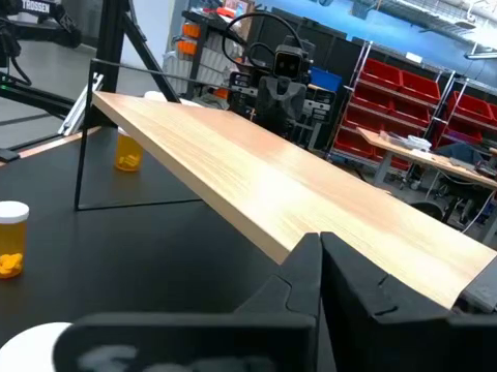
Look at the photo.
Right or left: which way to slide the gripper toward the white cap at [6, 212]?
left
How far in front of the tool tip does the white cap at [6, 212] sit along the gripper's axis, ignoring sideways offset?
5.7 inches
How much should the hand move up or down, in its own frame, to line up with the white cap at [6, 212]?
2.2 inches down
